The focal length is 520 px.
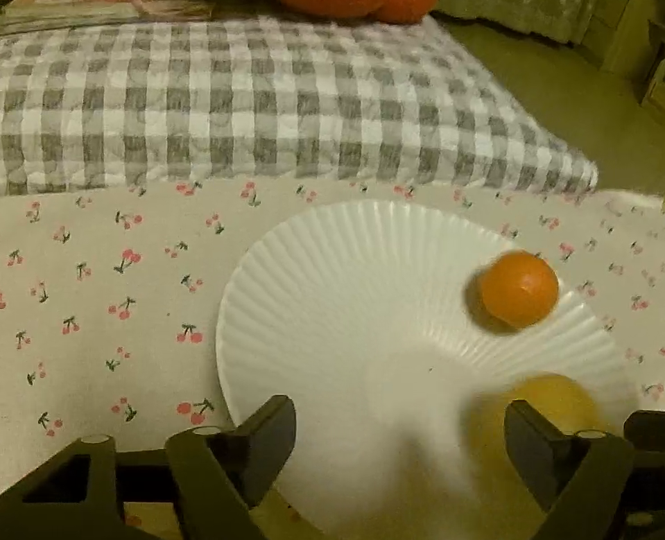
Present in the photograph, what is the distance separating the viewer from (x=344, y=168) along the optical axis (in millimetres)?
360

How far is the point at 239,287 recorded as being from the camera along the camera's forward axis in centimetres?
21.2

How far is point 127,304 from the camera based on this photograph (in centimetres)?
26.5

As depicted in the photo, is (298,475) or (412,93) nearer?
(298,475)

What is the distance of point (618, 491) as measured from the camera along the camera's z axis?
0.229ft

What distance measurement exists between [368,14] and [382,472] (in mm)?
411

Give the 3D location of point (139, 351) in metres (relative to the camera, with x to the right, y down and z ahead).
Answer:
(-0.098, 0.040, 0.244)

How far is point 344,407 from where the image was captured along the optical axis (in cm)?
22.0

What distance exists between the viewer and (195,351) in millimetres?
250

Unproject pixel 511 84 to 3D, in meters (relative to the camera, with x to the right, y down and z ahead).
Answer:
(0.578, -0.625, 1.567)

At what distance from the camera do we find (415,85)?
1.221 ft

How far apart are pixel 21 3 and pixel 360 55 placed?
1.086 ft

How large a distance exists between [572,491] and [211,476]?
0.06m

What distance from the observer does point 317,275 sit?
0.814 feet

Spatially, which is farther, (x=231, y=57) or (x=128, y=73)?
(x=231, y=57)

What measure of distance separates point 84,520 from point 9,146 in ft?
1.03

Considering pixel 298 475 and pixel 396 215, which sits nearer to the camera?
pixel 298 475
